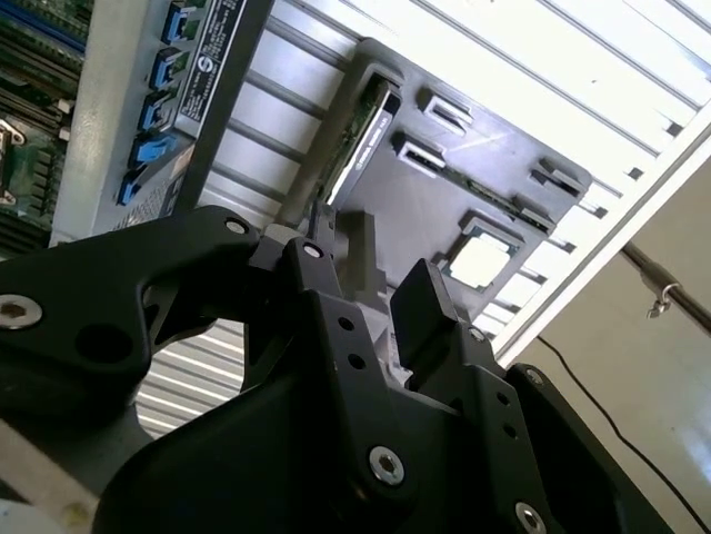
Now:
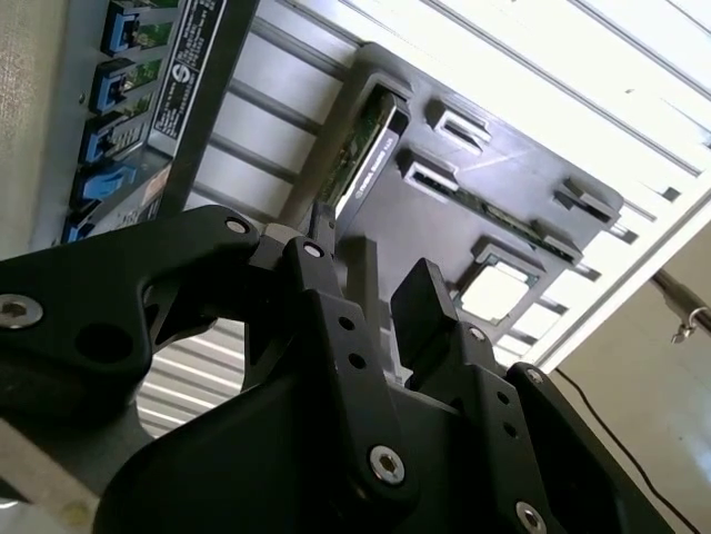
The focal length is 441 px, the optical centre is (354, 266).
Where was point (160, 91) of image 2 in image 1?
[187, 80]
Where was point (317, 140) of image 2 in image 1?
[322, 124]
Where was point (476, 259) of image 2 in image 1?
[462, 231]
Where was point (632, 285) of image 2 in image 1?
[604, 256]
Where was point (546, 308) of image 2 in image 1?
[527, 278]
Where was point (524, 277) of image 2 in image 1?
[506, 247]
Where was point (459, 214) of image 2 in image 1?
[447, 189]
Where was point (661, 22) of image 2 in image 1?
[619, 21]
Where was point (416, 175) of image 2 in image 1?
[408, 153]
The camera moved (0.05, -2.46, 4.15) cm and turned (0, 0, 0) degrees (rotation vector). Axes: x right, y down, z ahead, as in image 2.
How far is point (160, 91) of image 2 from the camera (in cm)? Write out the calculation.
Same point in image 1: (187, 80)
Lens distortion: small
With the camera's turn undone = (187, 80) rotated by (0, 0, 0) degrees = (187, 80)
Shift in x = 187 − 160 = 27 px
Pixels from centre = 187 − 354 = -167 px
Depth = (focal length × move right − pixels from centre × move ahead) / shift = (441 × 0.05 − (-167) × 4.15) / 27 = (22.05 − (-693.05)) / 27 = 715.1 / 27 = 26.5 cm
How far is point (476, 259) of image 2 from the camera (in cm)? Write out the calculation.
Same point in image 1: (462, 231)
Lens distortion: small
With the camera's turn undone = (462, 231) rotated by (0, 0, 0) degrees = (462, 231)
Shift in y = 231 − 259 = -28 px
Pixels from centre = 231 − 266 = -35 px
Depth = (focal length × move down − pixels from centre × move ahead) / shift = (441 × (-2.46) − (-35) × 4.15) / (-28) = (-1084.86 − (-145.25)) / (-28) = -939.61 / (-28) = 33.6 cm
